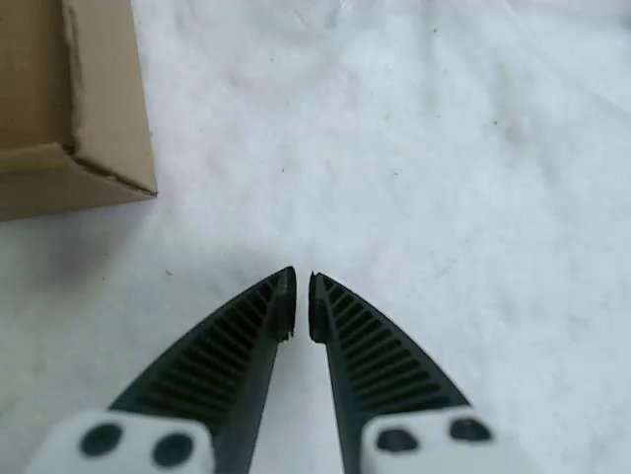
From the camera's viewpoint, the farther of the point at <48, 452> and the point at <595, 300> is the point at <595, 300>.
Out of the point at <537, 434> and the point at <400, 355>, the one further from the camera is the point at <537, 434>.
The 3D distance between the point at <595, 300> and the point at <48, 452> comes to 8.2 inches.
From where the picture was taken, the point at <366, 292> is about 7.5 inches away.
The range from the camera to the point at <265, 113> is 7.6 inches.
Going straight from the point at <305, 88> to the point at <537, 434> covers 7.1 inches.
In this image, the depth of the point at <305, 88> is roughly 7.7 inches.
